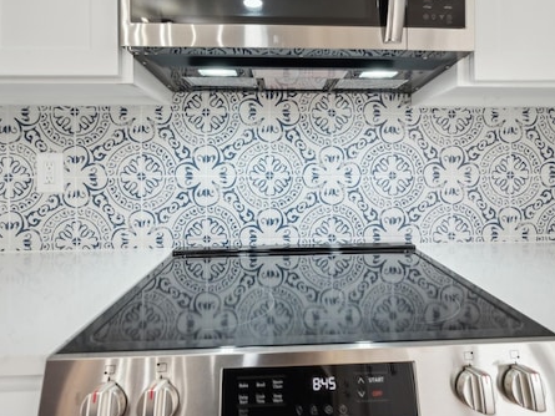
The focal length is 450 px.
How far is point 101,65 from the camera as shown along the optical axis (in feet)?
3.36

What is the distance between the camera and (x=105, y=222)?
138 cm

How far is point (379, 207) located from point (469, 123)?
379 millimetres

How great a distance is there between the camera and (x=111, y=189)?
4.50ft

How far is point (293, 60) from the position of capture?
111cm

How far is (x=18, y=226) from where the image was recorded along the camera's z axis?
53.8 inches

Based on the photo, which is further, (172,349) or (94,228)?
(94,228)

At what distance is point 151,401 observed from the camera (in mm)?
597

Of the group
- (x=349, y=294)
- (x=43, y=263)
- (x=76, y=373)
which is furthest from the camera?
(x=43, y=263)

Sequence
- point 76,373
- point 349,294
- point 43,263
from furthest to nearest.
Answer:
point 43,263
point 349,294
point 76,373

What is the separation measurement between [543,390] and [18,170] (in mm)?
1396

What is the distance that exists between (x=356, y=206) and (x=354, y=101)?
1.05 feet

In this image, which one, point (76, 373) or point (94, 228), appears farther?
point (94, 228)

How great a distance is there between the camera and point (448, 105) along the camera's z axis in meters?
1.33

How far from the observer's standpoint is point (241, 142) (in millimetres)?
1378

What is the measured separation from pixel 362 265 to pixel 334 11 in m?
0.61

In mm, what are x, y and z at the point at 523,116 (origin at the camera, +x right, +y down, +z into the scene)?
(765, -285, 1388)

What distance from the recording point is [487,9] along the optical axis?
41.1 inches

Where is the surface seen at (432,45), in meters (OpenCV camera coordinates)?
(0.35, -0.37, 1.01)

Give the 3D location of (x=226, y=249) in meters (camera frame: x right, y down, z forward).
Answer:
(-0.15, 0.12, 1.34)

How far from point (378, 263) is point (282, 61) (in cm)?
57

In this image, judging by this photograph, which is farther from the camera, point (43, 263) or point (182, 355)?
point (43, 263)

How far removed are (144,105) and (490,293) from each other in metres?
1.04
